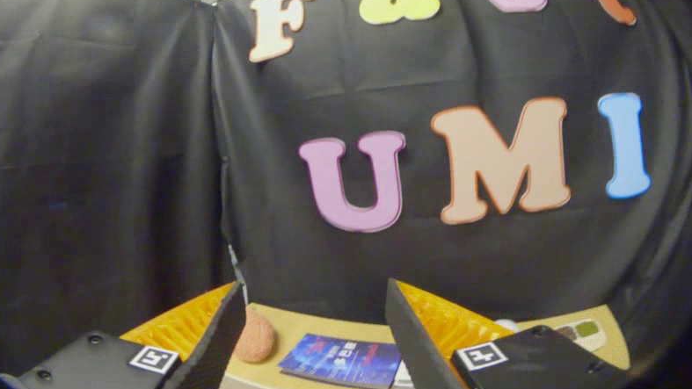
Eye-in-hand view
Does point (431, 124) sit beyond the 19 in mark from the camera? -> Yes.
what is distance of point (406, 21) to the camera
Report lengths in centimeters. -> Depth: 65.9 cm.
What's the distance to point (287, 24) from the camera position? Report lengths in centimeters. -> The camera is 80.9 cm from point (287, 24).
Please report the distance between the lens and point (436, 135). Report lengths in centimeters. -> Around 68.5 cm.
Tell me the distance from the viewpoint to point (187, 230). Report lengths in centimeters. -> Close to 83.9 cm.
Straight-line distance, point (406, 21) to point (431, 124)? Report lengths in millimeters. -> That's roughly 354 mm.
